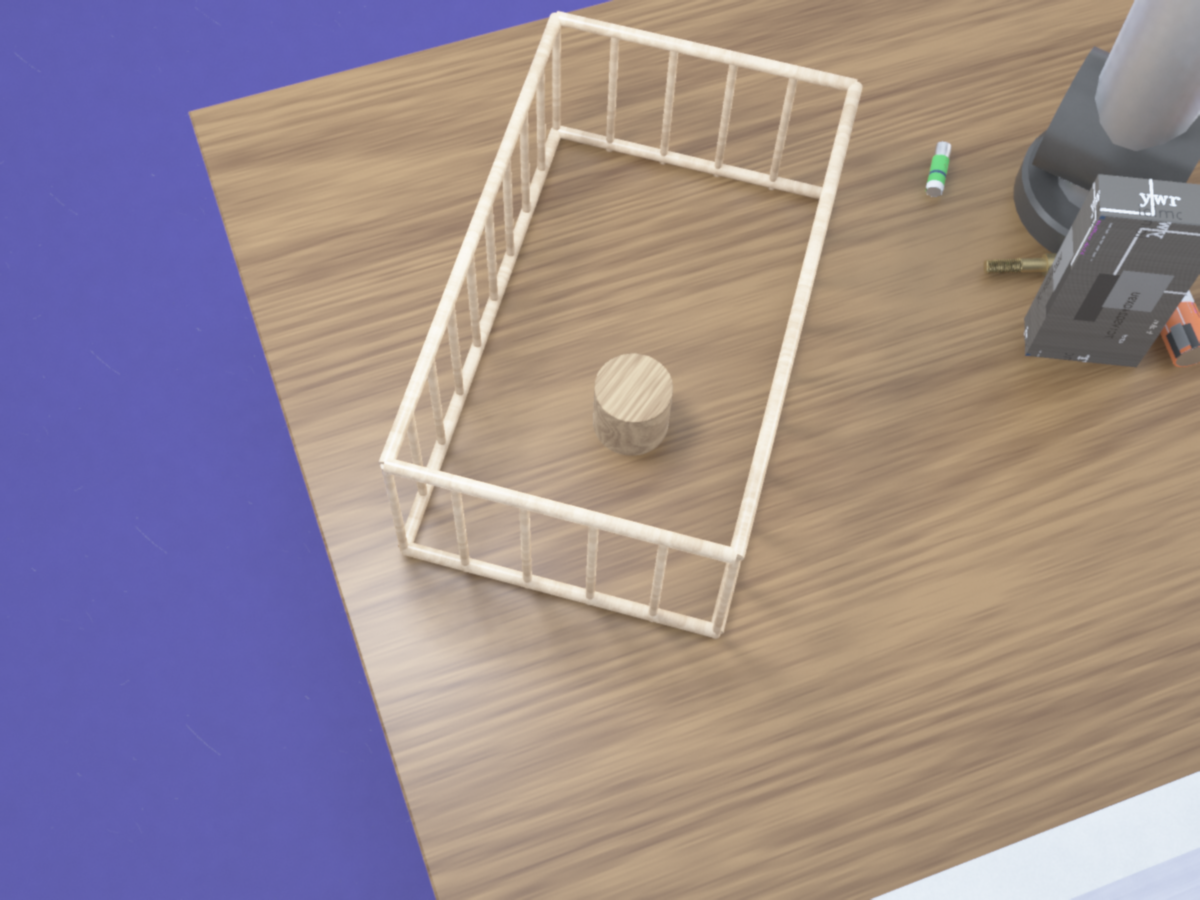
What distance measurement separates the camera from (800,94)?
1346 millimetres

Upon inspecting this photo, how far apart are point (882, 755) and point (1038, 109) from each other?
615mm

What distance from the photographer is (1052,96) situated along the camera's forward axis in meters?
1.352

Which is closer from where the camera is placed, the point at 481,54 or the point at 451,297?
the point at 451,297

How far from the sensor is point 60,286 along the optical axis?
6.744 ft

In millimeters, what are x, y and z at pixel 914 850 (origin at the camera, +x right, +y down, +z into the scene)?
(217, 276, 1044)

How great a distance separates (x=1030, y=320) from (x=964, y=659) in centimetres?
29.3

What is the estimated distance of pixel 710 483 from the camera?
3.833 feet

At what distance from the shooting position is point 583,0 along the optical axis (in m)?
2.314

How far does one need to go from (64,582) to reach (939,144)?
3.871 feet

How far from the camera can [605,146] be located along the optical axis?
1.304 m

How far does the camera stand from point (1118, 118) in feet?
3.786

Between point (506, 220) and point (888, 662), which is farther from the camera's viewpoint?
point (506, 220)

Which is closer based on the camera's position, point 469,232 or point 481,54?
point 469,232

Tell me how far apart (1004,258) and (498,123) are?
0.449m

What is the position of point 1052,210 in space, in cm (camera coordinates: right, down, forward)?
(37.4, -19.8, 125.2)

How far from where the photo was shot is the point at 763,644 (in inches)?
43.68
